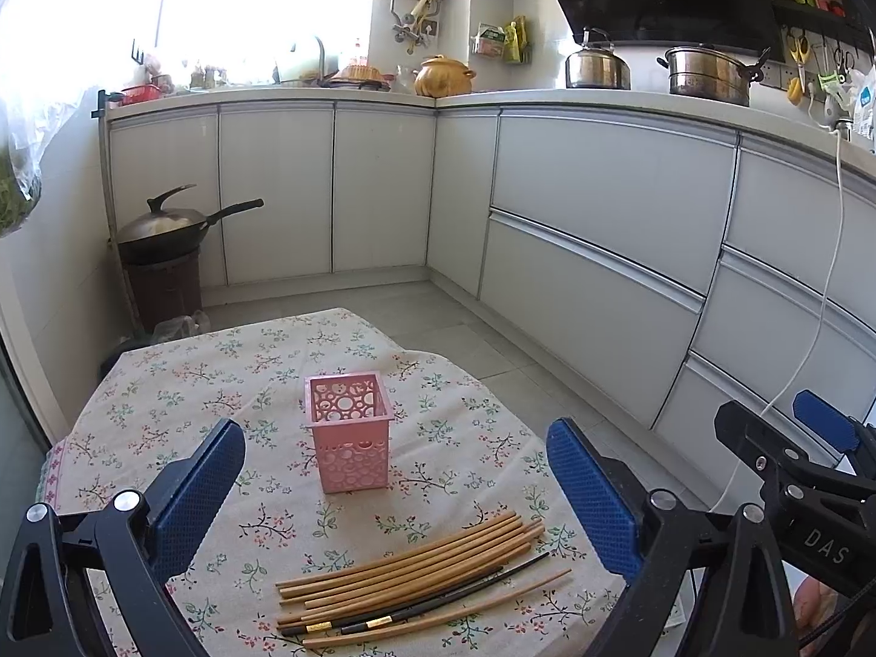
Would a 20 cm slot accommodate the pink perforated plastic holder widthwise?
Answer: yes
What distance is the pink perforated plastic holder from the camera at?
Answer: about 38.6 cm
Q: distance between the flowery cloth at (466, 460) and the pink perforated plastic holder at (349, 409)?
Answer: about 14.7 cm
